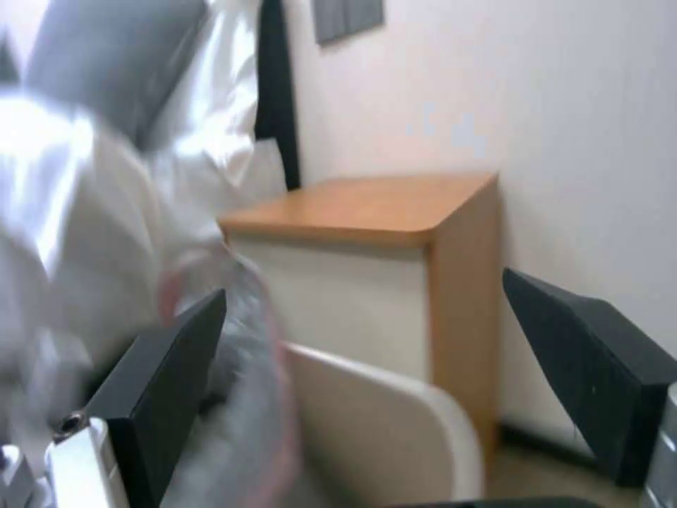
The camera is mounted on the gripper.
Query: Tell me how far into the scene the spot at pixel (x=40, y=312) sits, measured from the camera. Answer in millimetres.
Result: Estimated at 422 millimetres.
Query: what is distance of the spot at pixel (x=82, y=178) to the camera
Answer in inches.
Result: I'd estimate 13.6 inches.
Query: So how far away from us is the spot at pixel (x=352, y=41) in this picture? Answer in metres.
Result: Looks like 0.739 metres.
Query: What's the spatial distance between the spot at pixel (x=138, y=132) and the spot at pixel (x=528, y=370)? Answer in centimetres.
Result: My estimate is 85.8 centimetres.
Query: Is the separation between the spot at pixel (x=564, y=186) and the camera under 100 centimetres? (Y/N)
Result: Y.
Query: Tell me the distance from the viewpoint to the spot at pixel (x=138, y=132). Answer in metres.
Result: The depth is 0.685 metres.
